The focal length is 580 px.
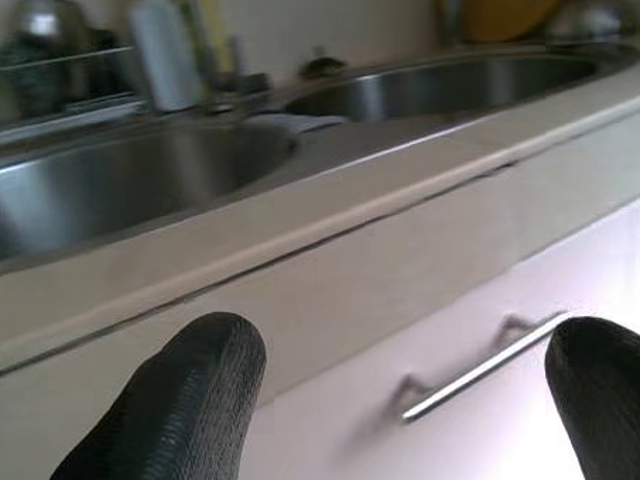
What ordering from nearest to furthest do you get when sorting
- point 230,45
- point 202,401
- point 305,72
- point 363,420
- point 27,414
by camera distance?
point 202,401
point 27,414
point 363,420
point 230,45
point 305,72

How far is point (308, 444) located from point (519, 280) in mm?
188

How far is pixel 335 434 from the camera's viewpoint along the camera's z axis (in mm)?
344

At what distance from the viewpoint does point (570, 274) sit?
437mm

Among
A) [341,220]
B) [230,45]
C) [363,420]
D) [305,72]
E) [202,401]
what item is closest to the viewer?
[202,401]

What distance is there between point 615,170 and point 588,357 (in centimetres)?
40.4

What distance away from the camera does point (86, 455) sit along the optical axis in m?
0.064

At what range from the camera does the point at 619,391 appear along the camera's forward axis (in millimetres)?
73

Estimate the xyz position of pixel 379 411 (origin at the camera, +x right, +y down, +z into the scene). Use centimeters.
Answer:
(3.8, 10.9, 35.9)

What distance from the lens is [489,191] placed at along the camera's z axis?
35.9 centimetres

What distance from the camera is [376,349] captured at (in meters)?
0.343

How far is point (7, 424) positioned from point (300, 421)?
147 mm

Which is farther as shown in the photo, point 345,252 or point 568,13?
point 568,13

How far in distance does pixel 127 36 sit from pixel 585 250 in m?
0.607

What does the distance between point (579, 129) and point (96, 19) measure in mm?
602

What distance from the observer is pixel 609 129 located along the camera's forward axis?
41.6 centimetres

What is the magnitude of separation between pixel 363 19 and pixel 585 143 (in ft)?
2.044

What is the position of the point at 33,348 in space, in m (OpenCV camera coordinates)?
(-0.115, 0.044, 0.240)

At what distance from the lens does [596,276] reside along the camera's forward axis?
45.9 cm

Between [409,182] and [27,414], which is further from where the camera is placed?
[409,182]

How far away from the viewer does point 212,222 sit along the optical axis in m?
0.330

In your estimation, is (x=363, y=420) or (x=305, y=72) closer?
(x=363, y=420)

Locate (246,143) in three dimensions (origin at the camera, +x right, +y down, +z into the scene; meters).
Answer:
(-0.079, -0.105, 0.651)
